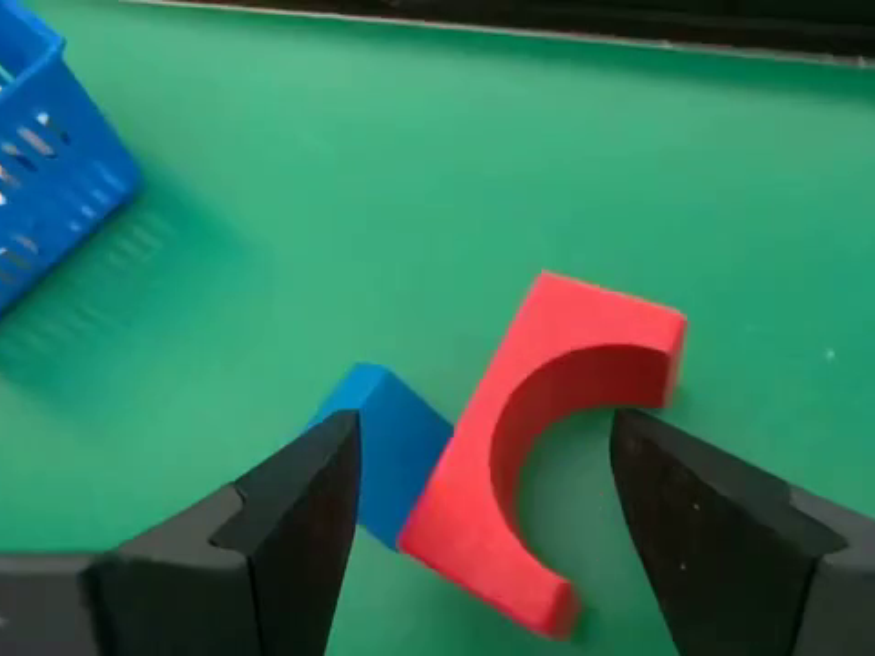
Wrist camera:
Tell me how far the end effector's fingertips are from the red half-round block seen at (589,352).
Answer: 2.6 cm
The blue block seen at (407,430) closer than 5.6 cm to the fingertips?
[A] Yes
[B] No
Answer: A
